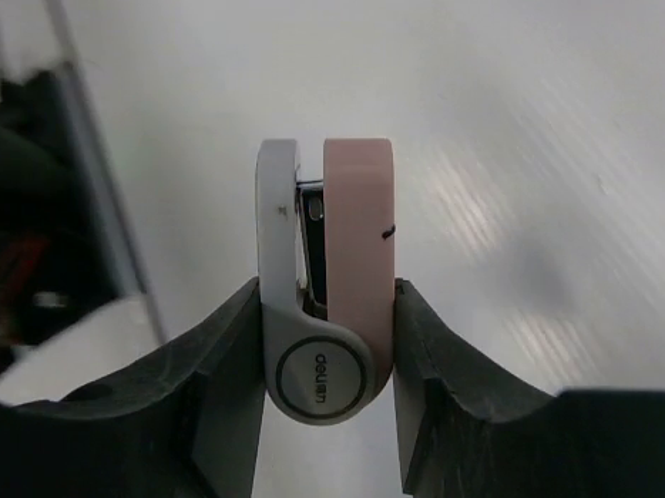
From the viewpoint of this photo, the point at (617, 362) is 0.233 meters away.
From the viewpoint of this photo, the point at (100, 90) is 0.384 meters away.
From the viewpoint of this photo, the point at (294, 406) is 0.132 meters away.
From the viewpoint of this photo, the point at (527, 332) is 0.249 meters away.
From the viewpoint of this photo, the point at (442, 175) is 0.282 meters away.
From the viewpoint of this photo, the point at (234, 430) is 0.104 meters away.
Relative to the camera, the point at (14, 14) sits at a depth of 0.435 meters.
